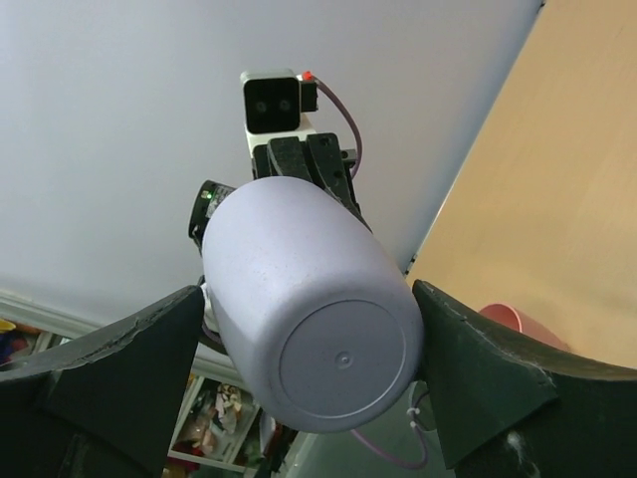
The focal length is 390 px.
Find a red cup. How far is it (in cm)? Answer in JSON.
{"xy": [508, 316], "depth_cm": 46.2}
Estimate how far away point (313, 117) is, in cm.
75.1
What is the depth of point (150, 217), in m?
0.716
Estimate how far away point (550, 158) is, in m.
0.611
